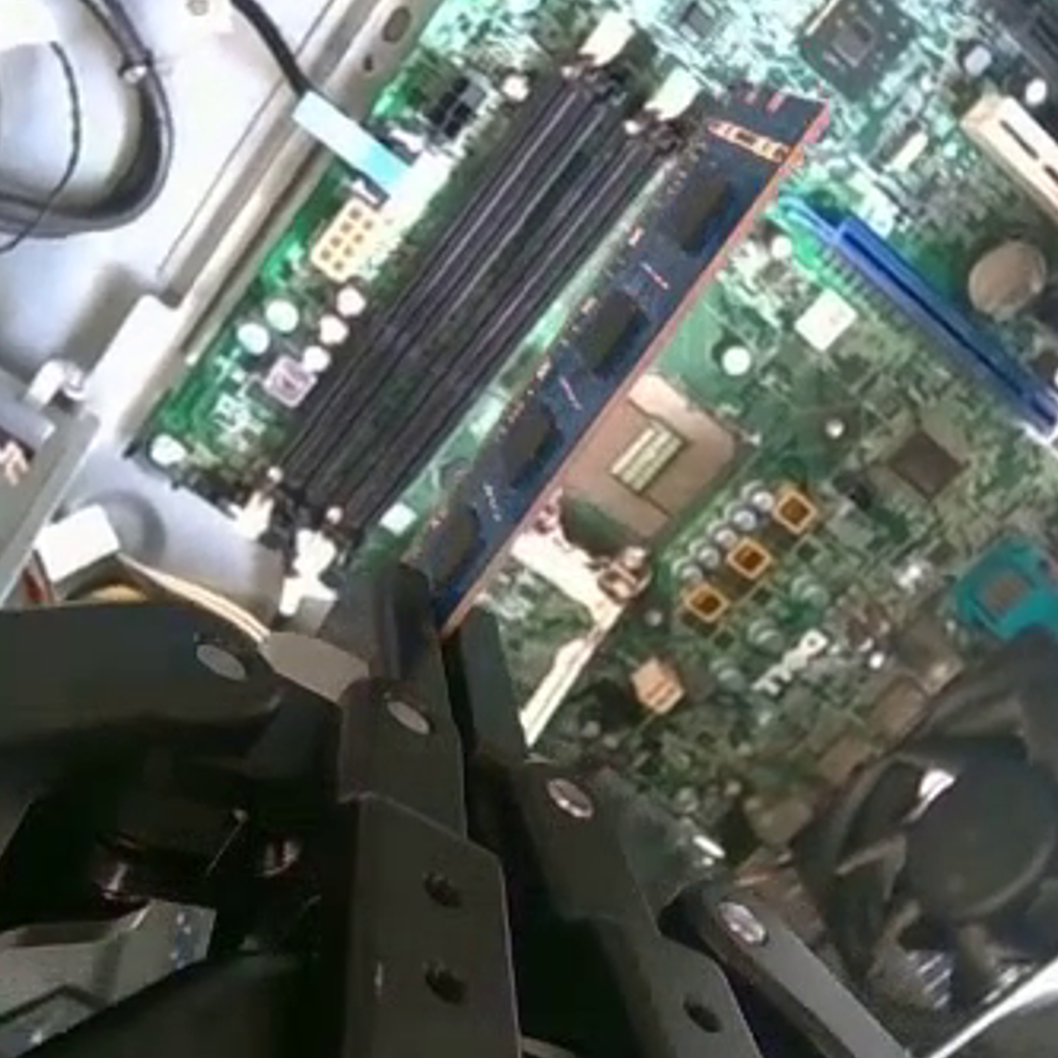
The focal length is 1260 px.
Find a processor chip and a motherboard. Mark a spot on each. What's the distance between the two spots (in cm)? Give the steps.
Processor chip: at (862, 33), depth: about 30.7 cm
Motherboard: at (1046, 249), depth: about 33.3 cm
Difference in the image plane: about 7.4 cm
Depth difference = 33.3 - 30.7 = 2.6 cm
Total distance = sqrt(difference in the image plane^2 + depth difference^2) = sqrt(7.4^2 + 2.6^2) = 7.8 cm
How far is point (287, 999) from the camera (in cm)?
8.4
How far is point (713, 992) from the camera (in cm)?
9.4
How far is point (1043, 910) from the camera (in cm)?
28.5
